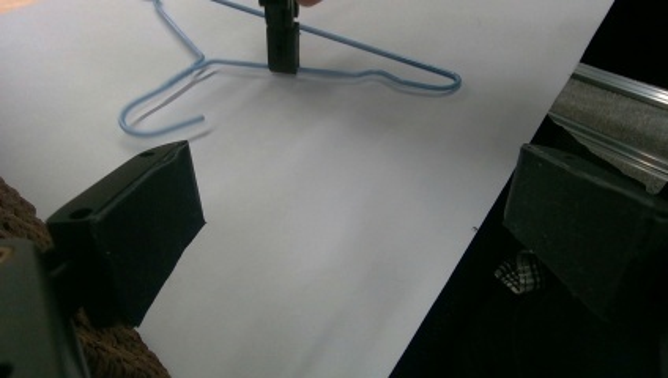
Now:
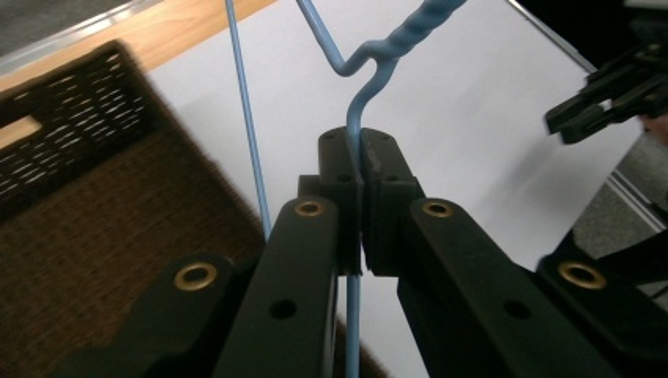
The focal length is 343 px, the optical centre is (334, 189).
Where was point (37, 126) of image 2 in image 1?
out of view
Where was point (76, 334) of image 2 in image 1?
out of view
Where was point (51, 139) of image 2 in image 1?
out of view
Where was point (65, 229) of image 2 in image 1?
out of view
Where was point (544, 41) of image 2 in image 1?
out of view
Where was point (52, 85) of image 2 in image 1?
out of view
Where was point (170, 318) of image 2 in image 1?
on the gripper
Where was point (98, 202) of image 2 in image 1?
out of view
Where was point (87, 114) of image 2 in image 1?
out of view
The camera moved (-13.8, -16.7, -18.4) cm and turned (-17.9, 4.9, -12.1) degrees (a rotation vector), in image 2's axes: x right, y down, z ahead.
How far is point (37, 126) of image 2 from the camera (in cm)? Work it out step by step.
Match in image 1: out of view, so can't triangulate
Depth by eye ≈ 29.6 cm
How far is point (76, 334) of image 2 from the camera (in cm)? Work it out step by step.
Match in image 1: out of view, so can't triangulate
Depth by eye ≈ 30.9 cm
